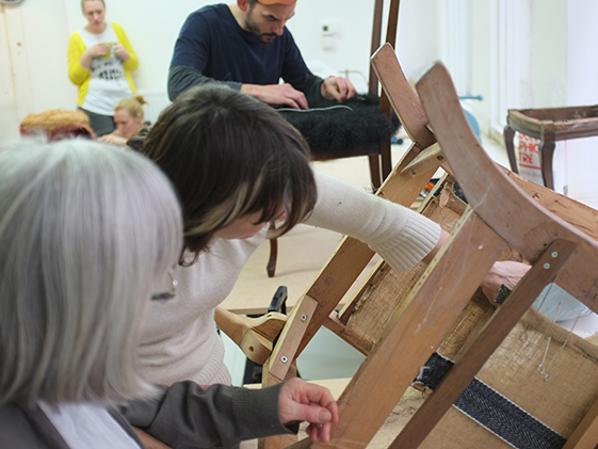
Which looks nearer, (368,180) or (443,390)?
(443,390)

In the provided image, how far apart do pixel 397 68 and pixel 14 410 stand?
2.86 ft

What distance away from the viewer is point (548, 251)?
797 mm

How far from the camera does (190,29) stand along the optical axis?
2.43m

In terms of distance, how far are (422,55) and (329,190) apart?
5.31 meters

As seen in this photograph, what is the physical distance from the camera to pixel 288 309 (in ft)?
7.54

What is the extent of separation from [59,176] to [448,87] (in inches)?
17.1

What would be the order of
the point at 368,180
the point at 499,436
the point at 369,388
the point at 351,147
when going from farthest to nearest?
the point at 368,180
the point at 351,147
the point at 499,436
the point at 369,388

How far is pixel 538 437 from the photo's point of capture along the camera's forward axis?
98 cm

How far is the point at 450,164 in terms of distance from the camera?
2.45ft

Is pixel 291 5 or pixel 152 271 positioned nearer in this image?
pixel 152 271

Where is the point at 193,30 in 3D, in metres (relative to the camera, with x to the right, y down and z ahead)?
(-0.42, -0.77, 2.43)

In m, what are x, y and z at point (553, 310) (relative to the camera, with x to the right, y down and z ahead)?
(0.62, 0.21, 1.50)

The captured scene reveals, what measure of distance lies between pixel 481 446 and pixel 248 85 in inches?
67.0

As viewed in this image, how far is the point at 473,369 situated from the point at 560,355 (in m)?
0.20

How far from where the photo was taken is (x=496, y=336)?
2.76ft

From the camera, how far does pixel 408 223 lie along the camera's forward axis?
3.54 ft

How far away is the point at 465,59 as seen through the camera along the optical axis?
5.77m

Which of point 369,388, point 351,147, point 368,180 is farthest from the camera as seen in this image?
point 368,180

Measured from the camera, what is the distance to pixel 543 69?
3543mm

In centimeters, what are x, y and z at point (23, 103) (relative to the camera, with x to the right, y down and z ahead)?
(-261, -114, 580)

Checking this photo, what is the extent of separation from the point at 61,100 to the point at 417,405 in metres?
5.28

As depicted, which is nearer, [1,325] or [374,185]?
[1,325]
